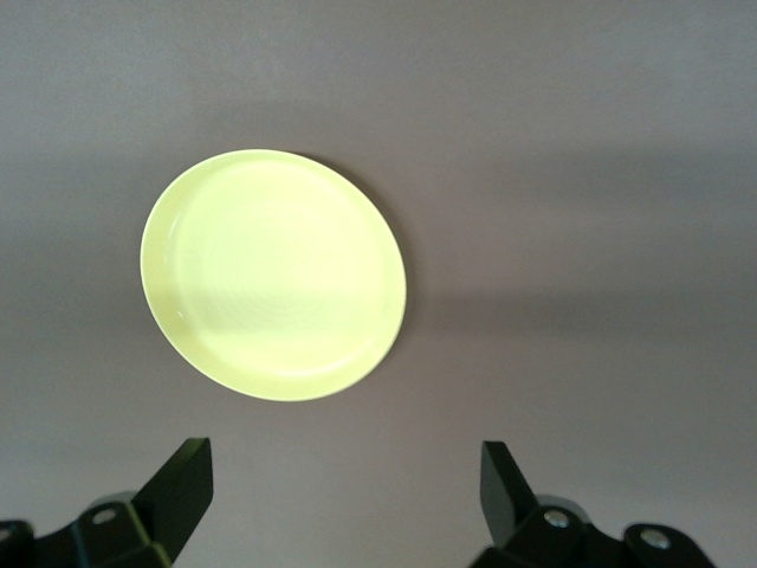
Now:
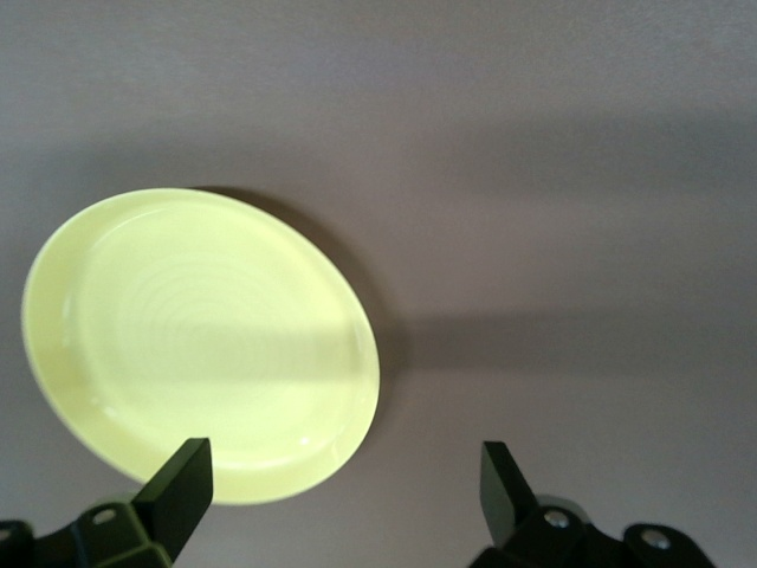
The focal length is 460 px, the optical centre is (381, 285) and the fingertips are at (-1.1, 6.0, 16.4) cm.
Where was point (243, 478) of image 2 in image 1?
[283, 383]
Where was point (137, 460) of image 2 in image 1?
[209, 366]
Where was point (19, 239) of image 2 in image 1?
[143, 180]
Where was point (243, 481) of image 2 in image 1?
[284, 385]
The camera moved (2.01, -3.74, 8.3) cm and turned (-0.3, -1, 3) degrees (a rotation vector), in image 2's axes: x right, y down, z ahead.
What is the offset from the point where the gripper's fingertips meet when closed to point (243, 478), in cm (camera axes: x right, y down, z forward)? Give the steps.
In image 1: (283, 383)
Lens distortion: small
With the camera's turn undone = (283, 383) rotated by (0.3, 1, -3) degrees = (297, 385)
Shift in y = 385 - 478 = -93 px
Pixels from centre = 385 - 285 = 100 px
Depth = (focal length * move down - pixels from centre * move ahead) / shift = (460 * (-3.74) - 100 * 8.3) / (-93) = (-1720.4 - 830) / (-93) = -2550.4 / (-93) = 27.4 cm
Right of the camera = (x - centre x) * depth / focal length = (243 - 381) * 27.4 / 460 = -8.2 cm
Down from the camera = (y - centre y) * depth / focal length = (478 - 285) * 27.4 / 460 = 11.5 cm
Offset = (right, down, depth) - fingertips = (-8.2, 11.5, 27.4) - (-1.1, 6.0, 16.4) = (-7.1, 5.5, 11.0) cm
Between the fingers? no
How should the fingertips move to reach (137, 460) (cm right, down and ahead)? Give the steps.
In image 1: (209, 366)
Lens distortion: small
With the camera's turn undone = (209, 366) rotated by (0.3, 1, -3) degrees = (223, 372)
Shift in y = 372 - 460 = -88 px
Pixels from centre = 372 - 285 = 87 px
Depth = (focal length * move down - pixels from centre * move ahead) / shift = (460 * (-3.74) - 87 * 8.3) / (-88) = (-1720.4 - 722.1) / (-88) = -2442.5 / (-88) = 27.8 cm
Right of the camera: about -15.0 cm
Down from the camera: about 10.7 cm
Offset = (right, down, depth) - fingertips = (-15.0, 10.7, 27.8) - (-1.1, 6.0, 16.4) = (-13.9, 4.7, 11.4) cm
Between the fingers? no
